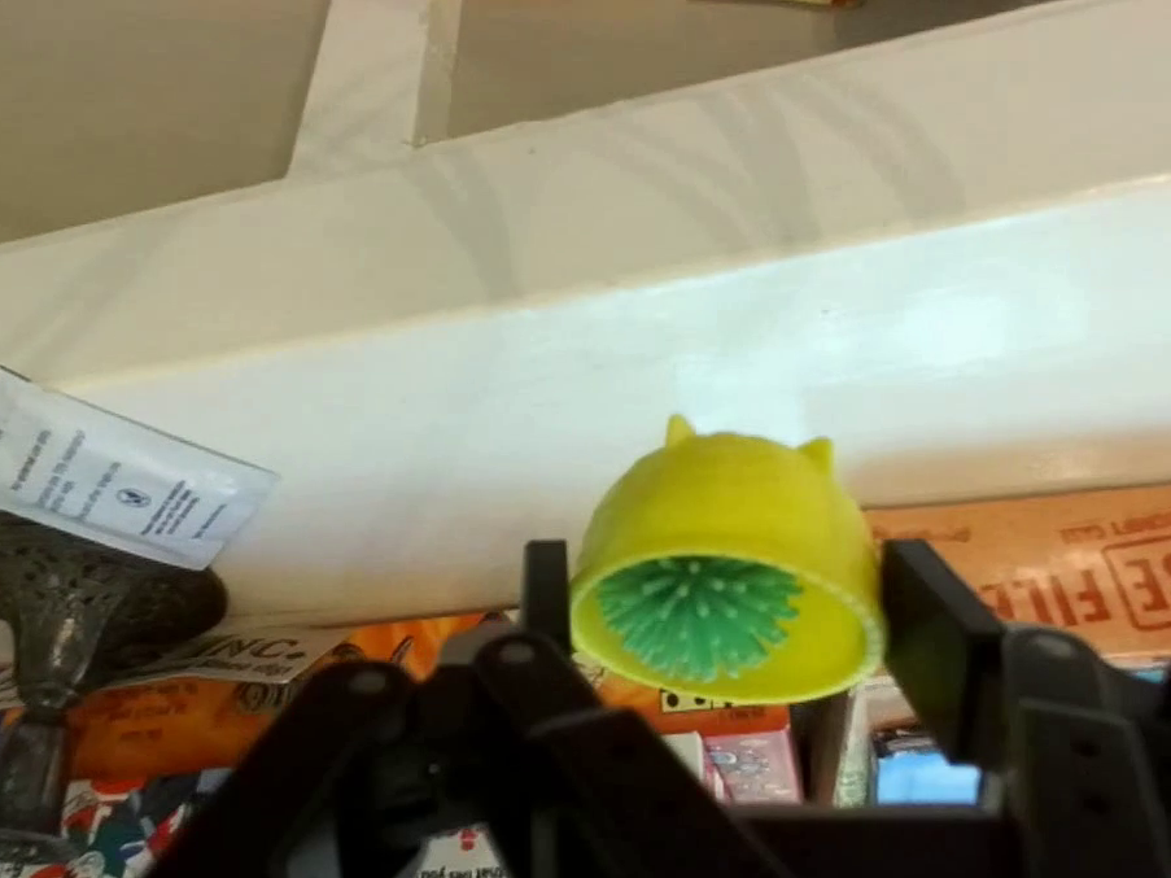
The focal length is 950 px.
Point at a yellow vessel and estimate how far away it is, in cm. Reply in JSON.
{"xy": [726, 498], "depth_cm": 14.9}
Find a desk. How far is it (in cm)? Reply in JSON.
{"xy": [498, 401], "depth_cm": 24.5}
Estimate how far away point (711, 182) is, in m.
0.223
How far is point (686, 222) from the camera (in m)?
0.218
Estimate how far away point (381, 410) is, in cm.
24.9
